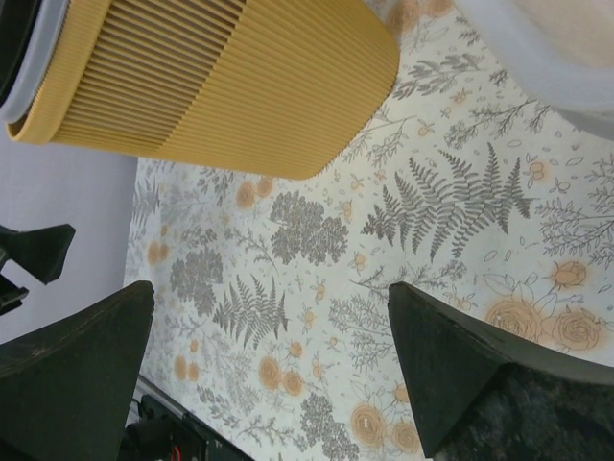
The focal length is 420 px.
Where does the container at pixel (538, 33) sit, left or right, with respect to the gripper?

Right.

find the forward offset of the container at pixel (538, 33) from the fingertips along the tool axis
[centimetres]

Around 6.7 centimetres forward.

